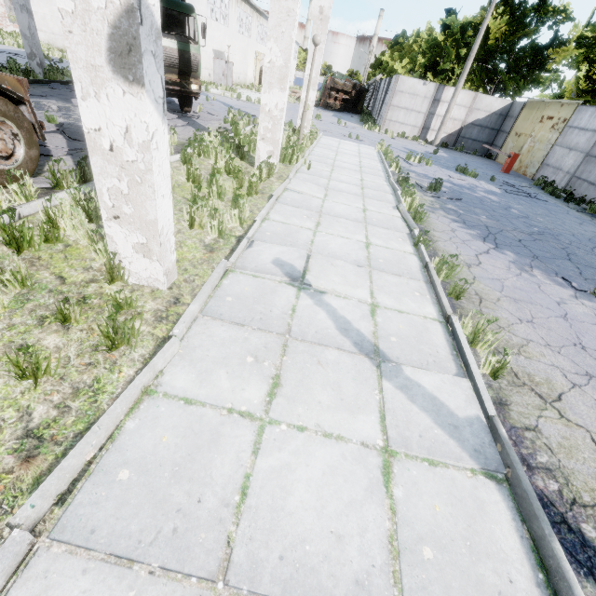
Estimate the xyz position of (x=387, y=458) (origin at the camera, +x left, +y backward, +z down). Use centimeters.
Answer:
(-70, -234, 126)

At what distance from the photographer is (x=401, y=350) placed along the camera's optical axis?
3.38m

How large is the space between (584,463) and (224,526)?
10.1 ft

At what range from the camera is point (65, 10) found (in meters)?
2.11

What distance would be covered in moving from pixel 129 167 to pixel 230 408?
2306 millimetres

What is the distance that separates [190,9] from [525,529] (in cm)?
1635

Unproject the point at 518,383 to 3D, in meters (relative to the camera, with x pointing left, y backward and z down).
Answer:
(-2.44, -3.30, 0.94)

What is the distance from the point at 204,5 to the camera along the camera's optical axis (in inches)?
986

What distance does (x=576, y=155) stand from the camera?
14.6m

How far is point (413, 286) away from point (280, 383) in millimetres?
2896

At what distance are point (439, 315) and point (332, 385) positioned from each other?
2.15 meters

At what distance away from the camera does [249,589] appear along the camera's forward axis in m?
1.61

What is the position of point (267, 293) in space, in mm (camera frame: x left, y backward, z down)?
(383, -3768, -53)

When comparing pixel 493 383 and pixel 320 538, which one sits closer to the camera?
pixel 320 538

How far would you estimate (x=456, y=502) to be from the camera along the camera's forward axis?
217cm

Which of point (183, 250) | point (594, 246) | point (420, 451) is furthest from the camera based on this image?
point (594, 246)

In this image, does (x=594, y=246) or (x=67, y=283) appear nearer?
(x=67, y=283)

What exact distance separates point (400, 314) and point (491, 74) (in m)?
28.4

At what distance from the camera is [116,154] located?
8.65ft

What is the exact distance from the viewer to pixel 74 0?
6.81 ft

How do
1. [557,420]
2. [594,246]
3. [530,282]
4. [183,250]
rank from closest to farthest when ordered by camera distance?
[557,420]
[183,250]
[530,282]
[594,246]

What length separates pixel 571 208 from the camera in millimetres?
12445

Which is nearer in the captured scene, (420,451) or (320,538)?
(320,538)
